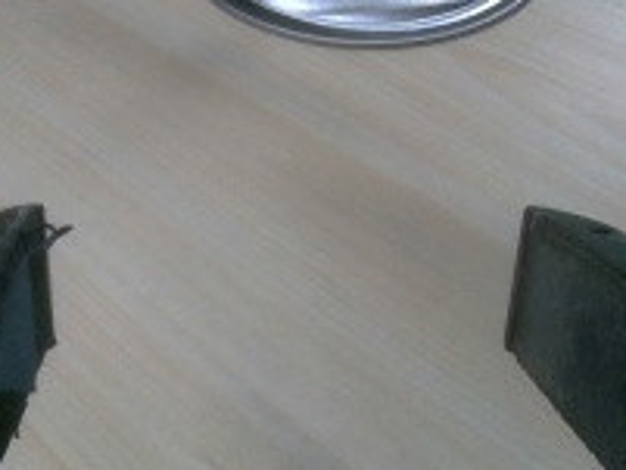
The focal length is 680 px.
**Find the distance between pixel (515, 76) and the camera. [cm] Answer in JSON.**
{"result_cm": 23.2}

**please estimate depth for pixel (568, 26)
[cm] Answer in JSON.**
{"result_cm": 24.9}

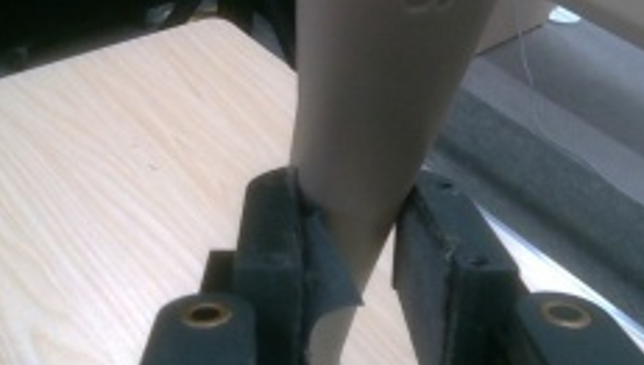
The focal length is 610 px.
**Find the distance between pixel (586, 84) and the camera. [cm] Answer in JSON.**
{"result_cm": 204.4}

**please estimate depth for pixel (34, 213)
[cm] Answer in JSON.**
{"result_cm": 46.0}

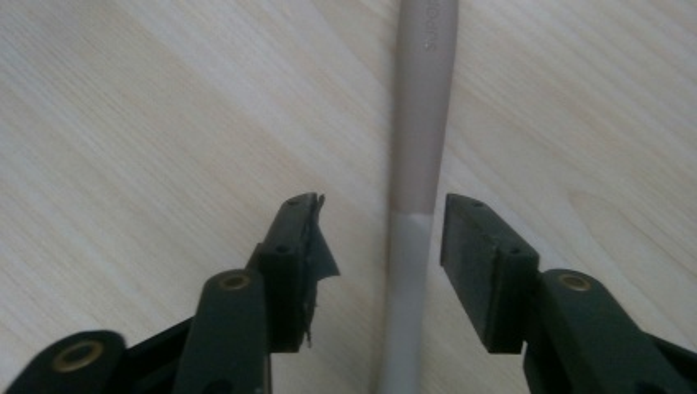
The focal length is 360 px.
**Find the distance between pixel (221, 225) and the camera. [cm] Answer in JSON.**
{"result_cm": 14.2}

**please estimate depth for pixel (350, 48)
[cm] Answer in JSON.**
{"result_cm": 15.2}

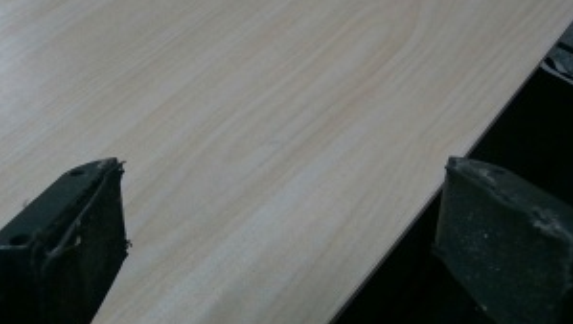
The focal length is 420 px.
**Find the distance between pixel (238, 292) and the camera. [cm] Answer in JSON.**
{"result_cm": 13.4}

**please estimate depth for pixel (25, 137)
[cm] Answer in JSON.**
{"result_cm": 16.8}

